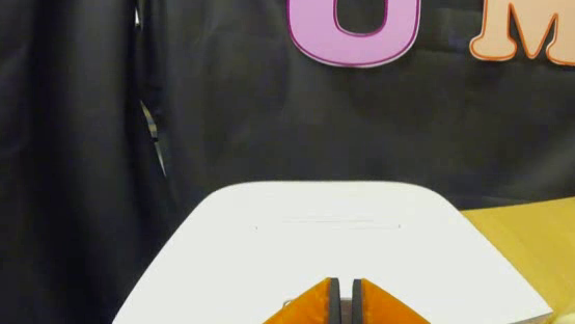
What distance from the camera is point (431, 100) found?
61.2 centimetres

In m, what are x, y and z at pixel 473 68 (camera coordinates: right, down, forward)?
(0.366, -0.211, 0.558)

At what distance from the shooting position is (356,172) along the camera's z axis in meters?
0.704

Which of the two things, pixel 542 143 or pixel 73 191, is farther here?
pixel 542 143

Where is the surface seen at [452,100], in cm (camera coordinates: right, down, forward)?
(33.1, -14.1, 60.1)

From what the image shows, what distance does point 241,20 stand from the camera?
1.920ft

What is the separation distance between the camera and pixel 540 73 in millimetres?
523

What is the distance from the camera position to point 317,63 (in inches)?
24.71

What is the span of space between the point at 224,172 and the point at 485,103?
1.880 ft

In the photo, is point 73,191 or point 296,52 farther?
point 296,52

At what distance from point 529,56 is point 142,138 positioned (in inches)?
32.44

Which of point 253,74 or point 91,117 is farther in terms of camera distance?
point 253,74

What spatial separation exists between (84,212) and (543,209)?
36.71 inches

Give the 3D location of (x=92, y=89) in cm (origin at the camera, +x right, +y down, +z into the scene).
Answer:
(-35.0, -13.2, 50.0)

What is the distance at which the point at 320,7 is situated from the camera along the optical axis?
1.893 ft

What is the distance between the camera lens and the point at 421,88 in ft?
1.983

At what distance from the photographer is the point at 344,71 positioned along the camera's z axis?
24.56 inches

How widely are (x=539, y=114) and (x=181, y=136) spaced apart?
2.522 ft

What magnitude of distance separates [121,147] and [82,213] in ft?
0.528

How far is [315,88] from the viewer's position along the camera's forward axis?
0.644 meters

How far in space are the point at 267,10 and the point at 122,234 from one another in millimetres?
577
